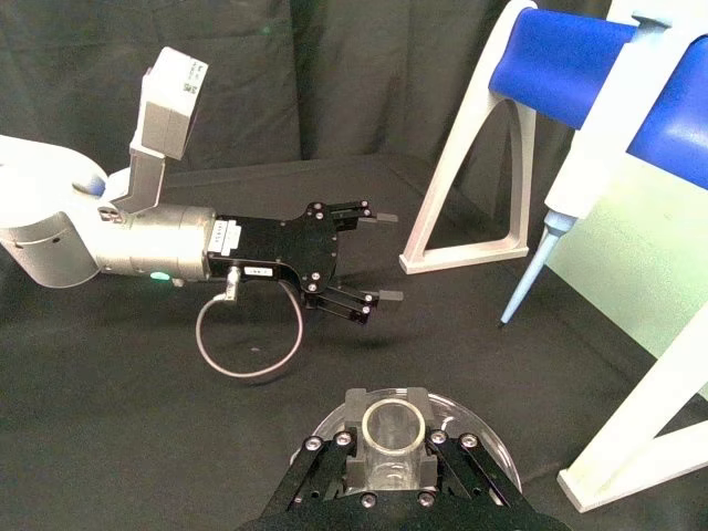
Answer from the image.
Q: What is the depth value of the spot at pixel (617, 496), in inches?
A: 11.7 in
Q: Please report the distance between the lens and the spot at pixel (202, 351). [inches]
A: 13.3 in
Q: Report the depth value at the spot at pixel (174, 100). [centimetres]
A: 21.3 cm
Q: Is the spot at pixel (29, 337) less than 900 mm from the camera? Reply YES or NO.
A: YES
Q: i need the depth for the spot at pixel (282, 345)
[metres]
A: 0.404 m
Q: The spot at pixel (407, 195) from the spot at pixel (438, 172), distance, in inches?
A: 8.3 in
